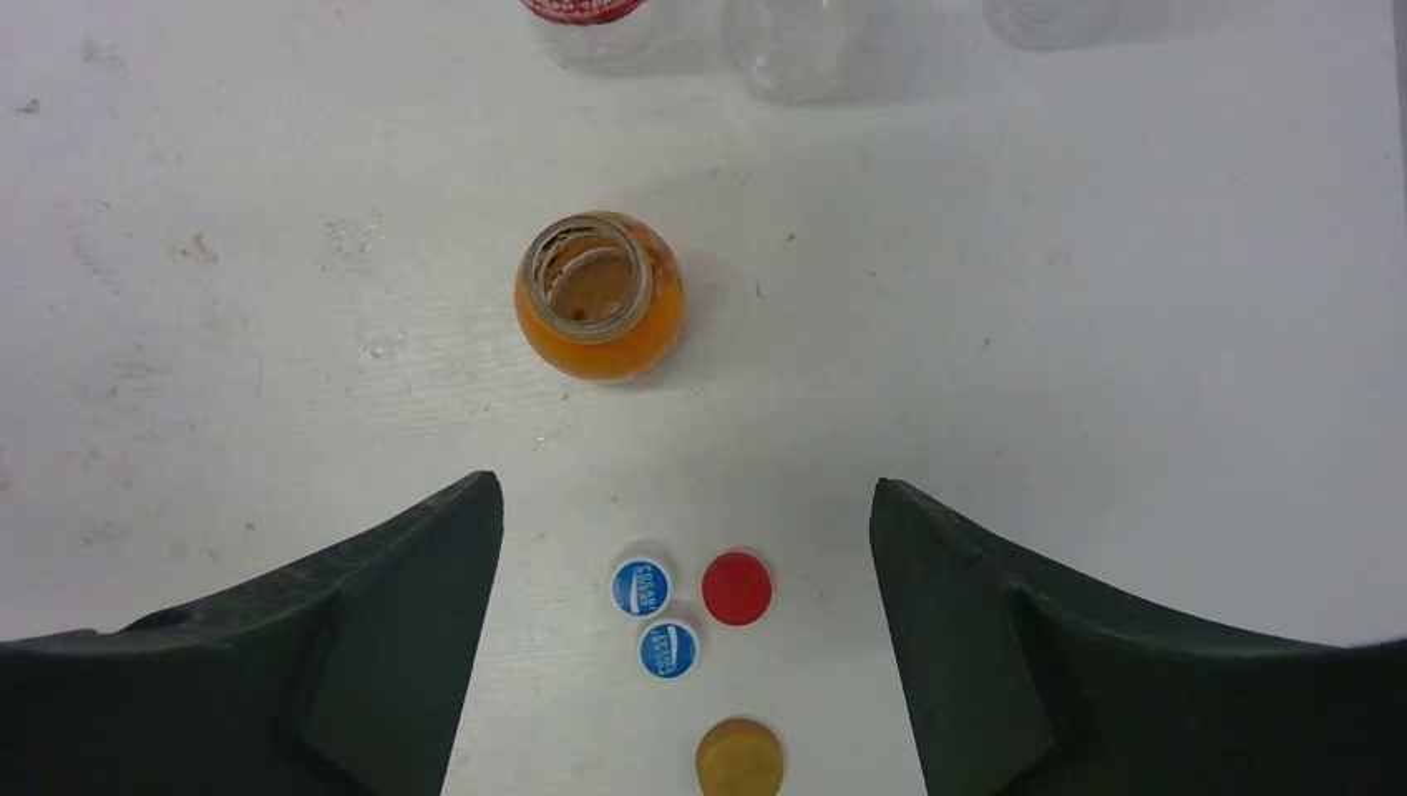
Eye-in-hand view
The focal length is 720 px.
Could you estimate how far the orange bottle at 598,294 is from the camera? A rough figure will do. The z-distance from the camera to the orange bottle at 598,294 is 9 inches.
